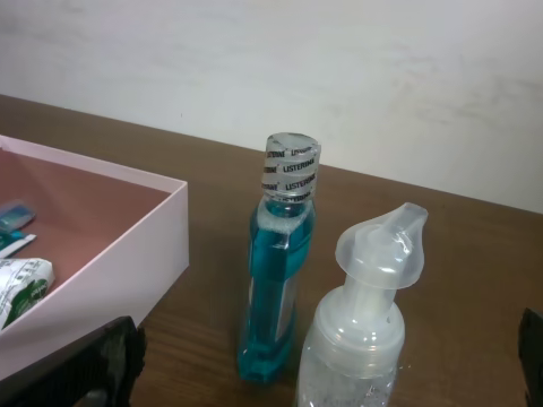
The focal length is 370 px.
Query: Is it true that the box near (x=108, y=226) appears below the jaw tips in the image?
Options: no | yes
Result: no
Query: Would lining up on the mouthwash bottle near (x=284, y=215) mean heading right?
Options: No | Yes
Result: No
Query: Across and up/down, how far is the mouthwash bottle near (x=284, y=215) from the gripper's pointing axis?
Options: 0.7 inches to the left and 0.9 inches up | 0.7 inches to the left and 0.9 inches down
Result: 0.7 inches to the left and 0.9 inches down
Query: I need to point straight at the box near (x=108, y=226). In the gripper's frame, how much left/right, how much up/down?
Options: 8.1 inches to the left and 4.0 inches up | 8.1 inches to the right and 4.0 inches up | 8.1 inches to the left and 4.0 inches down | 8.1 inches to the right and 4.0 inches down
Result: 8.1 inches to the left and 4.0 inches down
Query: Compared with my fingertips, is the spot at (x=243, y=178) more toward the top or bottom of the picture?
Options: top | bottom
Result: top
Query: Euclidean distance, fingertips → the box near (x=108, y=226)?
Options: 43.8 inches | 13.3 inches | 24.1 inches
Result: 13.3 inches
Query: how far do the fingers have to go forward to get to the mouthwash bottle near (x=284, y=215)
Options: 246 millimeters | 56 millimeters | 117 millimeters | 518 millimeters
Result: 117 millimeters
